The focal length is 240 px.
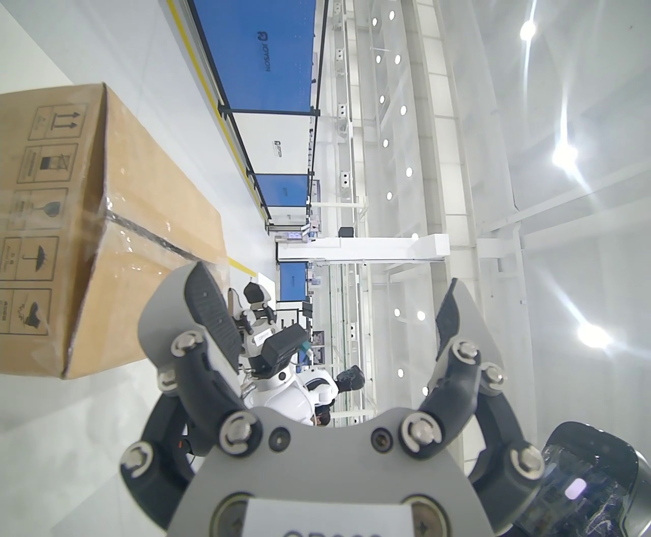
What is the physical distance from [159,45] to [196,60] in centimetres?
63.5

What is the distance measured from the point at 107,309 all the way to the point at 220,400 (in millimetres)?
192

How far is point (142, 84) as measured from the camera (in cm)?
137.4

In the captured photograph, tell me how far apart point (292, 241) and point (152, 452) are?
670.3 centimetres

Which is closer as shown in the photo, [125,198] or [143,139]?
[125,198]

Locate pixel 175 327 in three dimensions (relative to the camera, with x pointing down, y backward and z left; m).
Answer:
(0.020, -0.082, 0.054)

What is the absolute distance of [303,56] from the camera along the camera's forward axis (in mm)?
2185

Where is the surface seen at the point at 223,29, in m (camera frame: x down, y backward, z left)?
(-1.994, -1.883, 0.909)

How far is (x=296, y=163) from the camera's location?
3857 millimetres

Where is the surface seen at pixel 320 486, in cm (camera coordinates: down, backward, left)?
(4.7, -5.0, 0.3)

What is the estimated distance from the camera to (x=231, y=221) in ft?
10.89

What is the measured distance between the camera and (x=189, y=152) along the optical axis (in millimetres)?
2053

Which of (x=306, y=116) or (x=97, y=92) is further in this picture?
(x=306, y=116)

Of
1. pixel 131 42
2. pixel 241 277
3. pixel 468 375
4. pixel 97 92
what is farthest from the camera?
pixel 241 277

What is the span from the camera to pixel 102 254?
176 mm

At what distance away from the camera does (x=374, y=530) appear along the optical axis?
0.140ft

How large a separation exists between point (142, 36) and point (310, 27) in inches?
51.29

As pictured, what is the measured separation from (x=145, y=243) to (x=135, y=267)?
0.03 metres

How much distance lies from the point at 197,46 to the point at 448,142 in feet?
15.35

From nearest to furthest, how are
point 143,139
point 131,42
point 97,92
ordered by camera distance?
1. point 97,92
2. point 143,139
3. point 131,42

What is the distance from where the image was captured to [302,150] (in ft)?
11.67

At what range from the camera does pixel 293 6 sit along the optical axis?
69.19 inches
